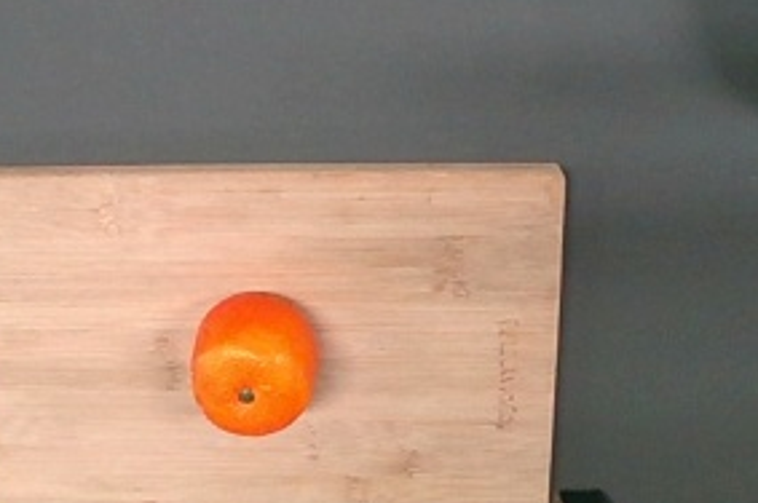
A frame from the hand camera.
Q1. If the image were rotated a full 360 degrees, which side would the orange @ (x=255, y=346) be on, left or right? Format: JSON
A1. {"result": "left"}

Q2. If you could just squeeze the orange @ (x=255, y=346) through an opening, would the wooden cutting board @ (x=424, y=271) make it through that same opening? Format: JSON
A2. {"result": "no"}

